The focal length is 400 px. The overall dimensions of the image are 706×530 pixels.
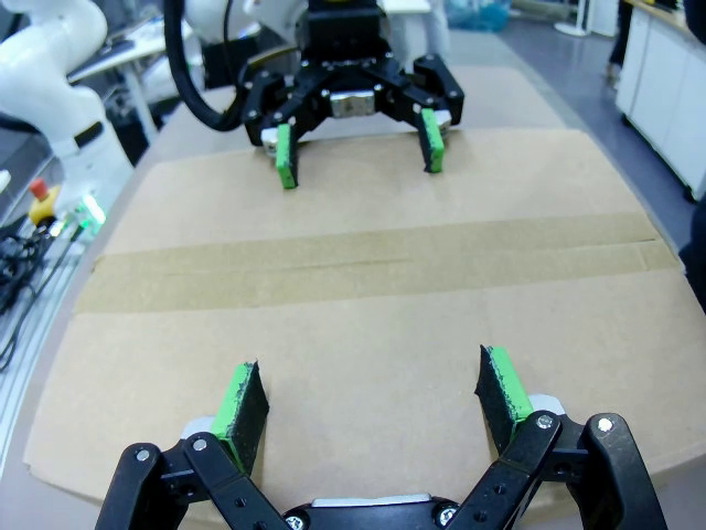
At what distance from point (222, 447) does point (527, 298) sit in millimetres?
140

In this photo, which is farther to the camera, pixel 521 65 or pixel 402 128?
pixel 521 65

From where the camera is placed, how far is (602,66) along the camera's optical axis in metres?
2.624

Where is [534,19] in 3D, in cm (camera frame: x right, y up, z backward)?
(205.7, 288.8, -360.4)

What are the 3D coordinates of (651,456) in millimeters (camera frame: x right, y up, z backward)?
(114, -70, -112)

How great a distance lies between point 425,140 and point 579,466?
211 millimetres

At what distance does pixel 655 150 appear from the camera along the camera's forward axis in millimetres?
1780

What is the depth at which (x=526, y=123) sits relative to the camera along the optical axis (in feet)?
1.592

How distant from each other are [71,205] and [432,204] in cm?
61.6

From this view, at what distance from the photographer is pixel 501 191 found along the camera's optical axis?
0.225 meters

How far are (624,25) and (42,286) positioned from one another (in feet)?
10.825

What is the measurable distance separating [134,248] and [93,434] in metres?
0.117

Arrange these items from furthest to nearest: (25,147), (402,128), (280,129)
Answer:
1. (25,147)
2. (402,128)
3. (280,129)

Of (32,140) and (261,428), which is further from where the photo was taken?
(32,140)

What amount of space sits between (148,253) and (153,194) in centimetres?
5.9

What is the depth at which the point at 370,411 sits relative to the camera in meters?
0.141

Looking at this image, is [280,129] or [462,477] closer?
[462,477]

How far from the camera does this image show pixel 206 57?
127.8 centimetres

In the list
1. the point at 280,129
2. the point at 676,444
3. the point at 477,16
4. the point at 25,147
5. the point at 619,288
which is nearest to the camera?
the point at 676,444

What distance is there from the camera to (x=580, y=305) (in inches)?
6.48

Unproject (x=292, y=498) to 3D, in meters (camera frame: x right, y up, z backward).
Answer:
(-0.021, -0.077, -0.121)

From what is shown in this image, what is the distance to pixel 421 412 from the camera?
0.456 feet

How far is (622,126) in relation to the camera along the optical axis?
1.981 metres
